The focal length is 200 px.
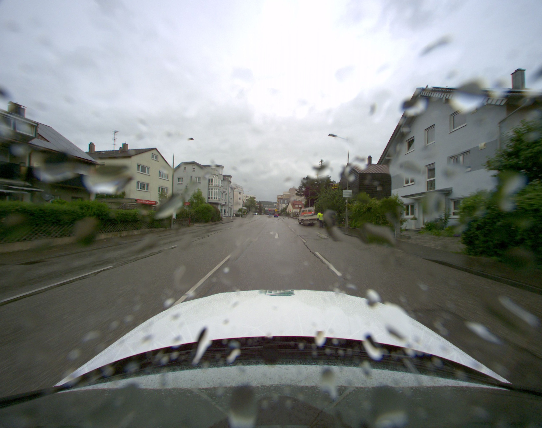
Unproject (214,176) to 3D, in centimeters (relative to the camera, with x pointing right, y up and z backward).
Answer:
(-1341, 813, -4535)

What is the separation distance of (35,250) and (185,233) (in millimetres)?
7918

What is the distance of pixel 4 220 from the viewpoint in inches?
291

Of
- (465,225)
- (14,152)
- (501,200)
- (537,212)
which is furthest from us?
(14,152)

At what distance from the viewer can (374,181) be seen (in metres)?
27.8

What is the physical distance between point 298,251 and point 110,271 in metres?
6.00

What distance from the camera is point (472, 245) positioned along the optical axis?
669 cm

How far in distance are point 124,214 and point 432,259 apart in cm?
1636

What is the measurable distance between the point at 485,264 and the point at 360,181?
78.4 ft

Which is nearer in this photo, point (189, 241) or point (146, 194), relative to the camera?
point (189, 241)

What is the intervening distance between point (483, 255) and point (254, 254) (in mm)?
7492

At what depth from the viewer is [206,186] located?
4460 centimetres

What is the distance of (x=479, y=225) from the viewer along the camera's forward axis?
19.8ft

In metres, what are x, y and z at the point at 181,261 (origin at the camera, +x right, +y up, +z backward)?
(-3.07, -1.57, -6.65)

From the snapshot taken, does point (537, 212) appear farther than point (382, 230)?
No

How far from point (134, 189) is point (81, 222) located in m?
22.9

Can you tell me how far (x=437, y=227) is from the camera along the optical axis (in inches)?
528

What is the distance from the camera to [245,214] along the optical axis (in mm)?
69791

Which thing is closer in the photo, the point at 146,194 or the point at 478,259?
the point at 478,259

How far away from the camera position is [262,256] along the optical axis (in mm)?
7171

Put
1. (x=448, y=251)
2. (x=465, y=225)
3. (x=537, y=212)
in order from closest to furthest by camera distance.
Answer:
(x=537, y=212) < (x=465, y=225) < (x=448, y=251)

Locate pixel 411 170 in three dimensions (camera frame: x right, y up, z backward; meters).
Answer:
(11.96, 3.61, -17.71)

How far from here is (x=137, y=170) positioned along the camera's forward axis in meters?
34.7
